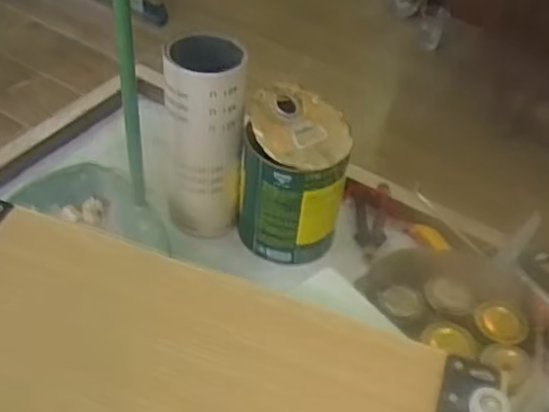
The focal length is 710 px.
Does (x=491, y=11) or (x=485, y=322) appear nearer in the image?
(x=485, y=322)

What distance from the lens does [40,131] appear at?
122.1 cm

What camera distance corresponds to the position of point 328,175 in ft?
3.298

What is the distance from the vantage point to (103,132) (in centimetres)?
126.0

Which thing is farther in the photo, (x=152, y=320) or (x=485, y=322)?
(x=485, y=322)

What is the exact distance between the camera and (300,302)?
599 mm

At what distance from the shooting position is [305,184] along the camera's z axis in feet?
3.257

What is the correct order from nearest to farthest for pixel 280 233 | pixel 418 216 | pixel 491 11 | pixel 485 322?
1. pixel 485 322
2. pixel 280 233
3. pixel 418 216
4. pixel 491 11

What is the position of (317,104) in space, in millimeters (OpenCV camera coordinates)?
(64, -151, 1052)

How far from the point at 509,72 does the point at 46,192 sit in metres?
1.571

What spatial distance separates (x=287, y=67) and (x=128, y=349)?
1730mm

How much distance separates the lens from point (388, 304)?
981 mm

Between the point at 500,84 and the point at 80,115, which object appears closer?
the point at 80,115

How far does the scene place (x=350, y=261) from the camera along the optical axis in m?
1.178

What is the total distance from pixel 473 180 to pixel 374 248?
76.6 cm

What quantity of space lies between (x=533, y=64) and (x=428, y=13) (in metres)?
0.379

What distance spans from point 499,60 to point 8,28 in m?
1.525

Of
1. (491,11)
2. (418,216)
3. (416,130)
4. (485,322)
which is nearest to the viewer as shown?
(485,322)

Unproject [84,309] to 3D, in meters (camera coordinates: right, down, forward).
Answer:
(-0.154, 0.084, 0.570)

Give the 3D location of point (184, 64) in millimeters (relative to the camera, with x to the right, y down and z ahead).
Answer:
(-127, -201, 1001)

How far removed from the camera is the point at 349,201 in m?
1.210

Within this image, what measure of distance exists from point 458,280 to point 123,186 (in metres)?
0.515

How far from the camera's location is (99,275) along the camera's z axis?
0.597m
